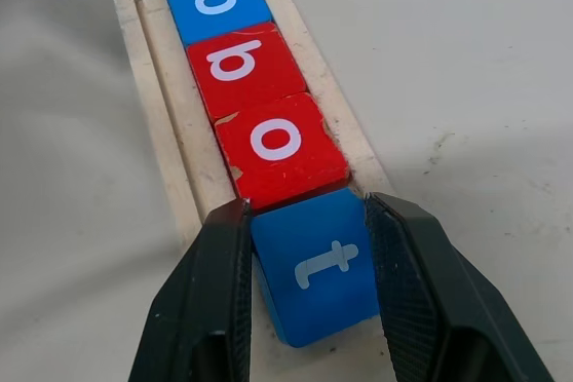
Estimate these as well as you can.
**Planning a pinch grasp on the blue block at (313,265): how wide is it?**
2.7 centimeters

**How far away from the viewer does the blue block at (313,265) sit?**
9.4 centimeters

